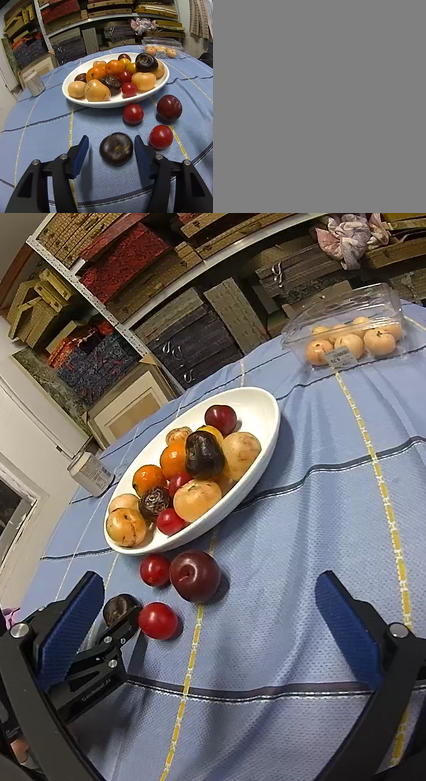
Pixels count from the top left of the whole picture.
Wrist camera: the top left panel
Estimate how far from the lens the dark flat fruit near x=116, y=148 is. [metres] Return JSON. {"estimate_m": 0.107}
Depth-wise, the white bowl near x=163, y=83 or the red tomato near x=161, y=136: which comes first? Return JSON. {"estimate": "red tomato"}
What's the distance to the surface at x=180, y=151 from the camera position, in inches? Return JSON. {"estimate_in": 3.9}
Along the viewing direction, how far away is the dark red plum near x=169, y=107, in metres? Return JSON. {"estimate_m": 0.118}
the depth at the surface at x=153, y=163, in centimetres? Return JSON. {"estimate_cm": 6.5}
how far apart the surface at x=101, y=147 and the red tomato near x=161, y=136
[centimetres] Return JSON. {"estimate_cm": 7.2}
